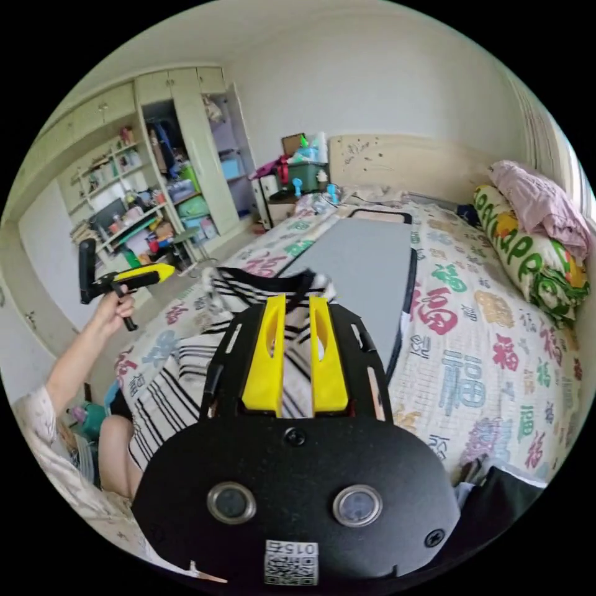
| camera proximity the surface at 445,218 vs the surface at 373,175 | the surface at 445,218 |
| depth at the surface at 174,315 | 0.9 m |
| camera depth of the surface at 210,166 | 2.4 m |
| straight-line distance the surface at 445,218 to the surface at 210,166 | 3.7 m |
